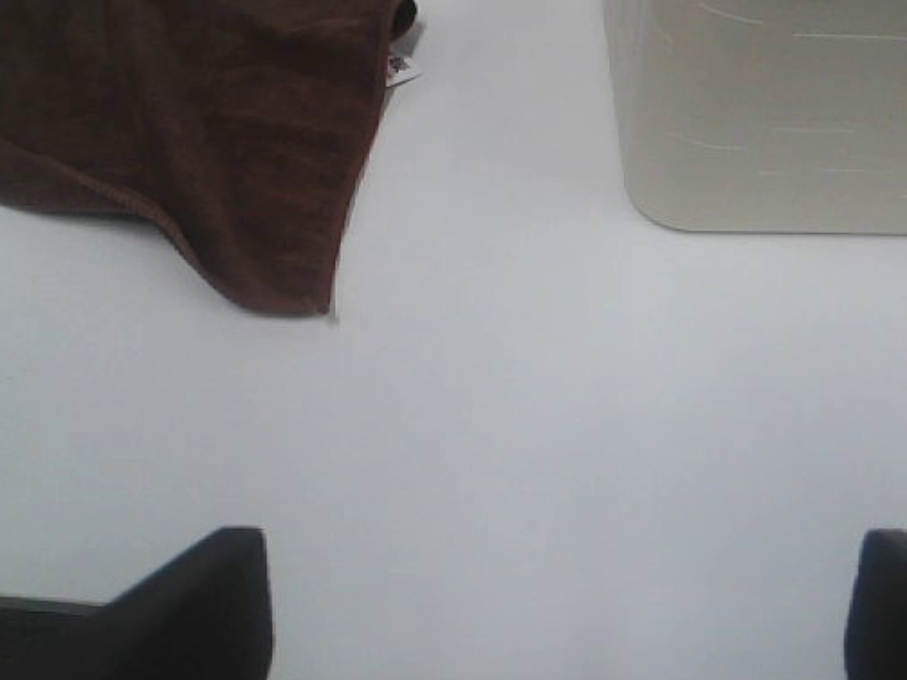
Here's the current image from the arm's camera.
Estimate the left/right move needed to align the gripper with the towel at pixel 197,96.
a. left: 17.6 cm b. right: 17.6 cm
a
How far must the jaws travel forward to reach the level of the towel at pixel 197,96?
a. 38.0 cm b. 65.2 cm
a
